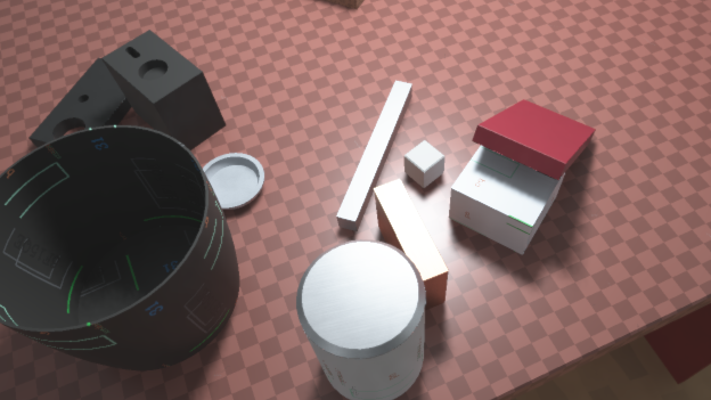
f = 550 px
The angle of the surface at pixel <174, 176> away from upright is 5 degrees.
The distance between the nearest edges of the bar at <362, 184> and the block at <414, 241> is 0.015 m.
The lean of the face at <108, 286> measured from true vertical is 90 degrees.
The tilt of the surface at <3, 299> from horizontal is 87 degrees.
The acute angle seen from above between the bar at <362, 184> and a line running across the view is 70 degrees.
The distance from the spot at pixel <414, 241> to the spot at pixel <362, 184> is 0.097 m.
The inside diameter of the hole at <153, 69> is 0.025 m.
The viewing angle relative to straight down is 35 degrees.
